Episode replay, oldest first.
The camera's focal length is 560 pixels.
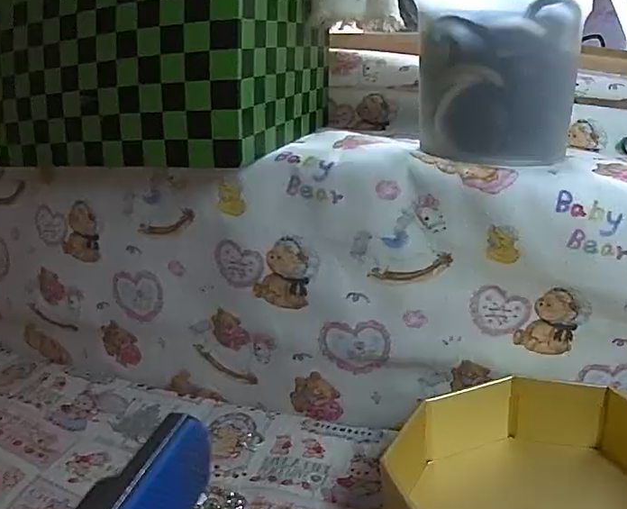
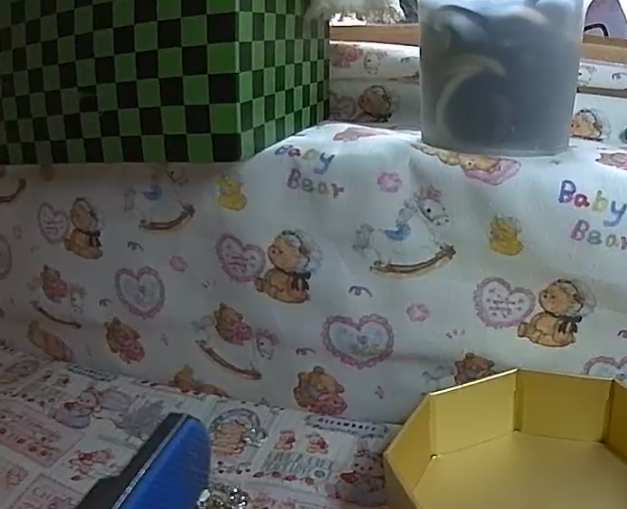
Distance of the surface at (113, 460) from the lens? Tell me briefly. I'd say 26.1 cm.
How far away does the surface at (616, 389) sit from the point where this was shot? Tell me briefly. Roughly 22.4 cm.
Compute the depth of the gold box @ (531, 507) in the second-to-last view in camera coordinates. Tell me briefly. It's roughly 21.2 cm from the lens.
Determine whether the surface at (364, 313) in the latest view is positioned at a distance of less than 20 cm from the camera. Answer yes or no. No
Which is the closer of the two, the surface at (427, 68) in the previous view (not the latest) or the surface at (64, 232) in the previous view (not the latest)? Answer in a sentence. The surface at (427, 68) in the previous view (not the latest) is in front.
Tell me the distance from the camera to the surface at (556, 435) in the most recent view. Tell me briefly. I'd estimate 25.0 cm.
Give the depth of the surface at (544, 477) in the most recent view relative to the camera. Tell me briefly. Looks like 22.5 cm.
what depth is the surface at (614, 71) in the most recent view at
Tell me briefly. 28.8 cm or so.
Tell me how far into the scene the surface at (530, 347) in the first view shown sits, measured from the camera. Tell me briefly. I'd estimate 24.9 cm.
